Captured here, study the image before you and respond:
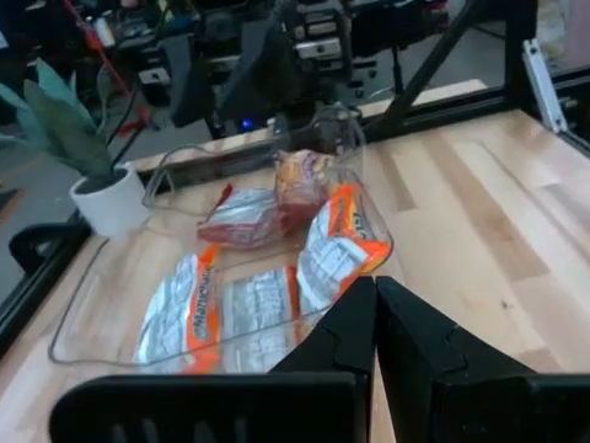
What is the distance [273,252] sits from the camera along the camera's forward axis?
51.9 cm

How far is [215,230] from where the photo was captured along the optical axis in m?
0.538

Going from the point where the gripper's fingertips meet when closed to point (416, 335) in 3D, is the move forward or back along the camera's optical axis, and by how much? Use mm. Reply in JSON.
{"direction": "back", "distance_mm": 39}

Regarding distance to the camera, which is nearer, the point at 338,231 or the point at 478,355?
the point at 478,355

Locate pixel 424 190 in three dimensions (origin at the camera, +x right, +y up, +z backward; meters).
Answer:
(0.182, 0.044, -0.543)

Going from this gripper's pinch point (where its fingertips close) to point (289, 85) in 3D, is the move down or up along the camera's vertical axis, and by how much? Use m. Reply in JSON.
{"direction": "up", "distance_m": 0.125}

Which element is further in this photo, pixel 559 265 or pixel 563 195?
pixel 563 195

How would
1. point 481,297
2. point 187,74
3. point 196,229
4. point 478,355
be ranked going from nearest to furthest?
1. point 478,355
2. point 187,74
3. point 481,297
4. point 196,229

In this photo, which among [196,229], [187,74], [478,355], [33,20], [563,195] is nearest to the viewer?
[478,355]

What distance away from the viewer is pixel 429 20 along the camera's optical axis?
2.281 m

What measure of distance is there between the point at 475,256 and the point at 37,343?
0.516 m

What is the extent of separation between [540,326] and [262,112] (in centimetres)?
29.4

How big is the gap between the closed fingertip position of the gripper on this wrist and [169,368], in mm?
269

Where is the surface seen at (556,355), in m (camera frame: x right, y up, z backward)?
(0.211, -0.108, -0.299)

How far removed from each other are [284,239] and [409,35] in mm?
2212

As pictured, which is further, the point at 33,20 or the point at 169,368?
the point at 33,20

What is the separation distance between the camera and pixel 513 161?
1.776 feet

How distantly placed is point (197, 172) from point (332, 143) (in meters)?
0.269

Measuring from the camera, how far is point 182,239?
0.610 m

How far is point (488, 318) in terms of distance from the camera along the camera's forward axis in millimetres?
346

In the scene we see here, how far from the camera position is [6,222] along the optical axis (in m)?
3.478

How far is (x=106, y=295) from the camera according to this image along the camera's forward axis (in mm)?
542

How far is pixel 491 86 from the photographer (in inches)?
28.48

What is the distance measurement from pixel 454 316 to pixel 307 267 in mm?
147

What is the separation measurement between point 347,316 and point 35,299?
60.9 cm

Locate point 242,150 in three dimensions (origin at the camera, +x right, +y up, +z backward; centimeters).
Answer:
(-9.5, 13.2, -75.8)

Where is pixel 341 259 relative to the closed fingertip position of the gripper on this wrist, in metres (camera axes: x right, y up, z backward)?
(0.016, -0.010, -0.209)
